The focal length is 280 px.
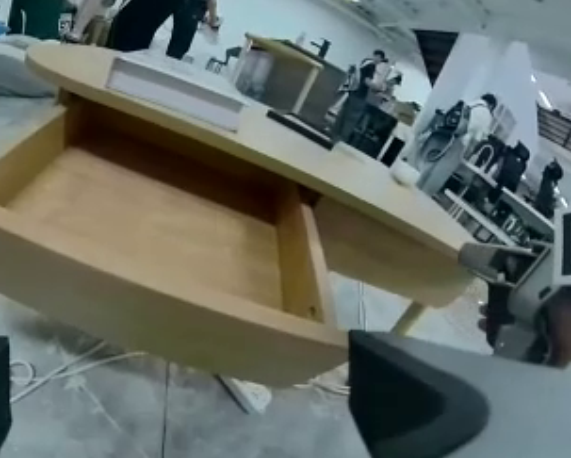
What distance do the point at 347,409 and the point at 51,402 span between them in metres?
0.65

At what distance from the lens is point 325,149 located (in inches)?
21.99

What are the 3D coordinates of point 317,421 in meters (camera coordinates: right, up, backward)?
(0.094, -0.426, -0.606)

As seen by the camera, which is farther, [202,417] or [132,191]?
[202,417]

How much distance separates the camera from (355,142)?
5049mm

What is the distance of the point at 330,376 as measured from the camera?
29.14 inches

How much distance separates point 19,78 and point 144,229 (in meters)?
1.45

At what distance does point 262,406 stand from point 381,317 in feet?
2.30

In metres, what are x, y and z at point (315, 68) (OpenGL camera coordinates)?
(0.175, 0.730, -1.250)

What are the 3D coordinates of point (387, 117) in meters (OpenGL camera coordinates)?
(1.792, 1.814, -4.788)

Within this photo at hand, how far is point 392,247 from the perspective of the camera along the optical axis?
46.9 centimetres

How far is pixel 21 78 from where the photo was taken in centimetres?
87.4

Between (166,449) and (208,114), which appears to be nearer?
(208,114)

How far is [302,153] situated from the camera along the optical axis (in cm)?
41.9

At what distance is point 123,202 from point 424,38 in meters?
6.65

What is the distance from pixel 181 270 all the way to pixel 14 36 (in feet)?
7.10

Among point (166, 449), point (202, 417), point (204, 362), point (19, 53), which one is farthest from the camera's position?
point (19, 53)

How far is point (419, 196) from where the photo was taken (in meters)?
0.72

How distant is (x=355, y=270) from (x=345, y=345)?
0.27 m

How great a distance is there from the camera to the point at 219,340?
0.20m

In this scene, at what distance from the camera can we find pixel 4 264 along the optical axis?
140mm

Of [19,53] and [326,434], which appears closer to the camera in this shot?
[326,434]

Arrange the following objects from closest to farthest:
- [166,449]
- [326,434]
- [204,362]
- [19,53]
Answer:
[204,362] < [166,449] < [326,434] < [19,53]
